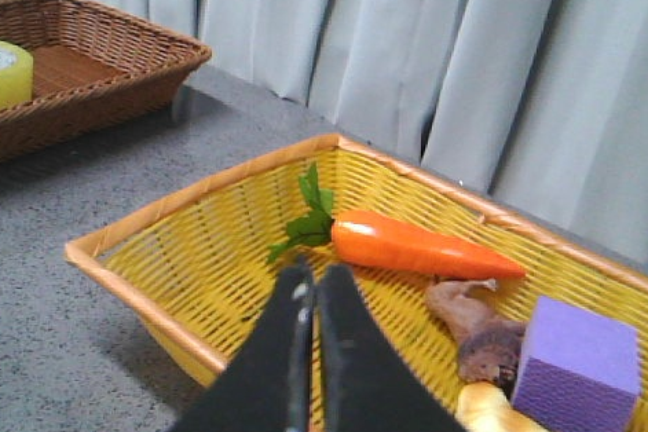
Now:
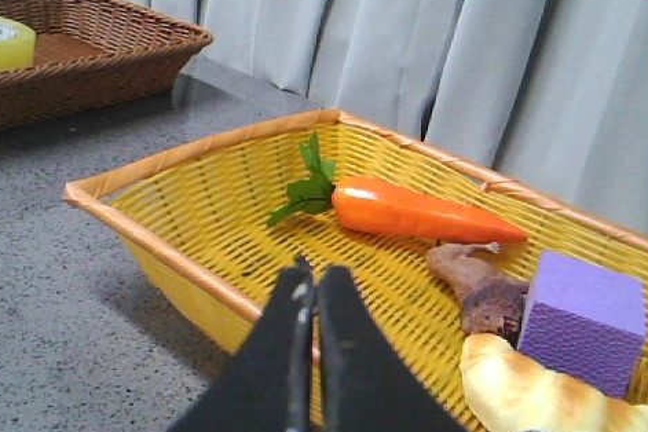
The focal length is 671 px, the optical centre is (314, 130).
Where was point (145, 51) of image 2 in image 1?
[143, 74]
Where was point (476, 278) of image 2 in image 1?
[473, 321]
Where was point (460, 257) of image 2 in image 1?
[457, 297]
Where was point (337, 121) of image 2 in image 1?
[336, 147]
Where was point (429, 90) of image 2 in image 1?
[429, 105]
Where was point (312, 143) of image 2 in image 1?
[311, 174]
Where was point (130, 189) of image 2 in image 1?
[129, 241]
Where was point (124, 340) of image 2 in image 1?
[125, 397]
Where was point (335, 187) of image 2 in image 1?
[334, 221]
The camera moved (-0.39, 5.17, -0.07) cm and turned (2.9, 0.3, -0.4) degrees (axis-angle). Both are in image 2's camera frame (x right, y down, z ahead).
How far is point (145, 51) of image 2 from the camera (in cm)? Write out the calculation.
Same point in image 1: (143, 74)
Lens distortion: small
Corrected for the turn = (143, 74) rotated by (-2.9, -0.3, 0.4) degrees = (140, 107)
Shift in y = 107 − 51 = 56 px
Pixels from centre = 107 − 130 = -23 px
Depth = (focal length × move down − pixels from centre × move ahead) / shift = (671 × 5.17 − (-23) × (-0.07)) / 56 = (3469.07 − 1.61) / 56 = 3467.46 / 56 = 61.9 cm
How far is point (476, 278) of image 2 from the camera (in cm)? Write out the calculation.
Same point in image 1: (473, 321)
Lens distortion: small
Corrected for the turn = (473, 321) rotated by (-2.9, -0.3, 0.4) degrees = (470, 359)
Shift in y = 359 − 278 = 81 px
Pixels from centre = 359 − 130 = 229 px
Depth = (focal length × move down − pixels from centre × move ahead) / shift = (671 × 5.17 − 229 × (-0.07)) / 81 = (3469.07 − (-16.03)) / 81 = 3485.1 / 81 = 43.0 cm
